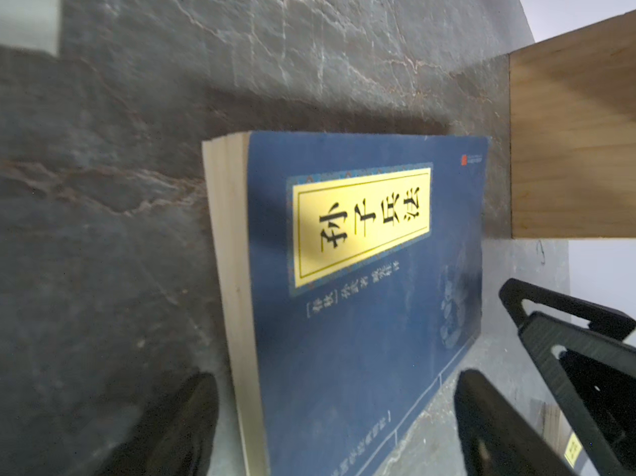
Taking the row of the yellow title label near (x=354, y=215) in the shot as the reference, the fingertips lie below it.
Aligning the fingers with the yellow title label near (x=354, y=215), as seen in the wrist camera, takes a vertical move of 2.7 cm up.
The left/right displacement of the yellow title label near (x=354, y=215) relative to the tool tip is 1.1 cm right.
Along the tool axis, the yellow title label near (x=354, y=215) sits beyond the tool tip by 4.7 cm.
